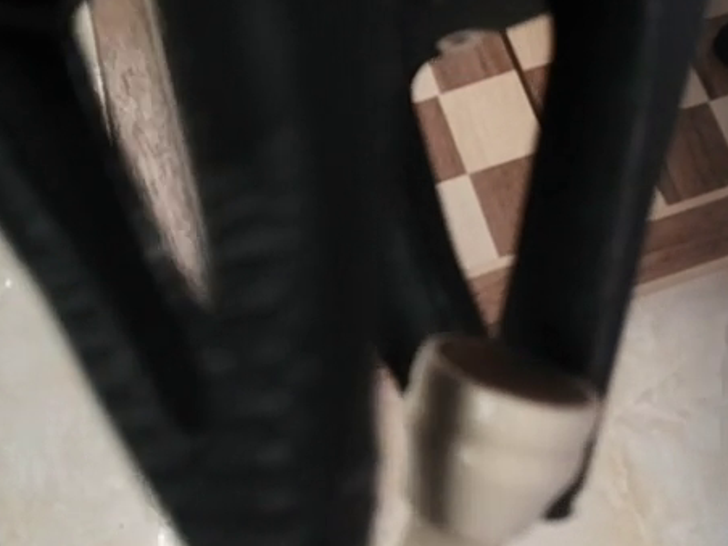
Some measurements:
Can you tell how far the spot at pixel x=36, y=148 is from the camera, in cm? Round it. -> About 7 cm
How far off is the spot at pixel x=194, y=414 from whoever took this picture, in cm? Round it. -> About 7 cm
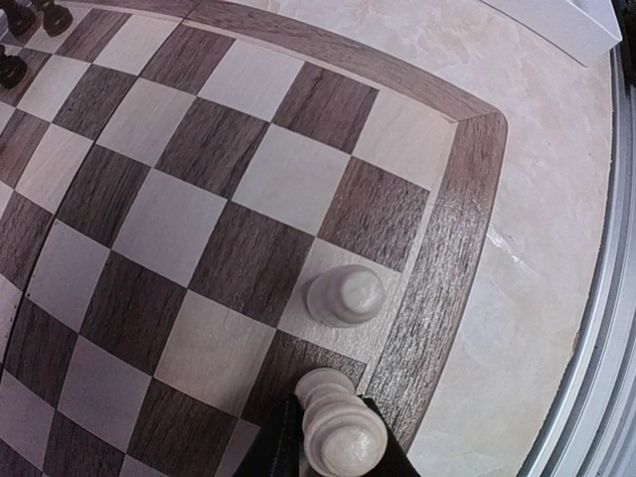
Can you tell how far the spot at pixel x=593, y=416 is from the camera, in cm? Round it. -> About 13 cm
How far off is the spot at pixel x=142, y=60 from whoever took this picture, in cm? Round it. -> About 12 cm
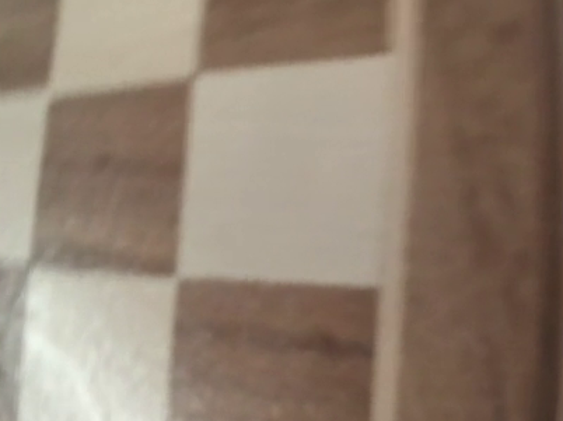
Can you tell how far the spot at pixel x=198, y=101 is from the camera, in cm? Round it. -> About 12 cm
How far off is the spot at pixel x=507, y=378 from whoever took this picture, in cm? Round it. -> About 9 cm
